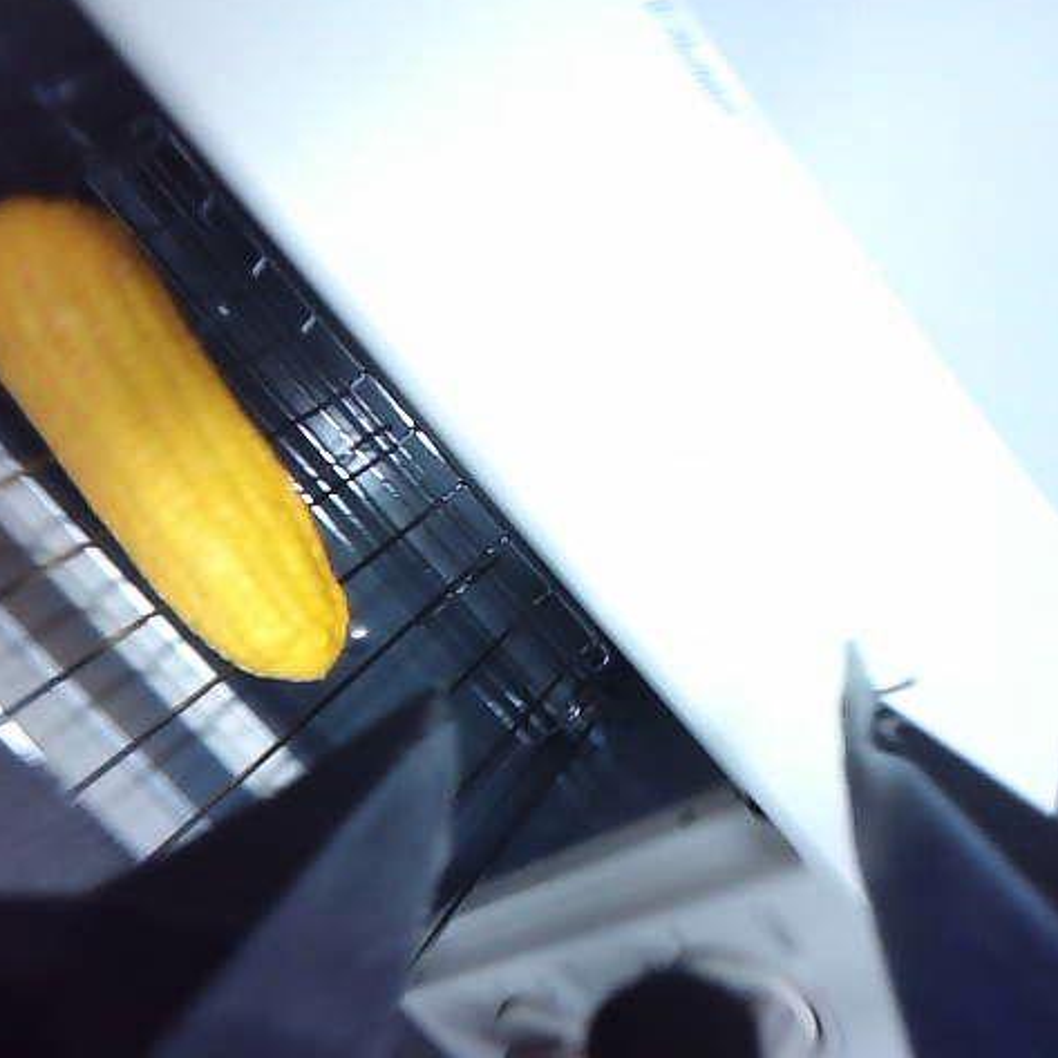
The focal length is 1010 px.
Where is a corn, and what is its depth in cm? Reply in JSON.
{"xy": [148, 432], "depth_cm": 23.4}
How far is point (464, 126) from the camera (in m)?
0.216
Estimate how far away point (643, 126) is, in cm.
27.2
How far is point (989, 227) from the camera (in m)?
0.498
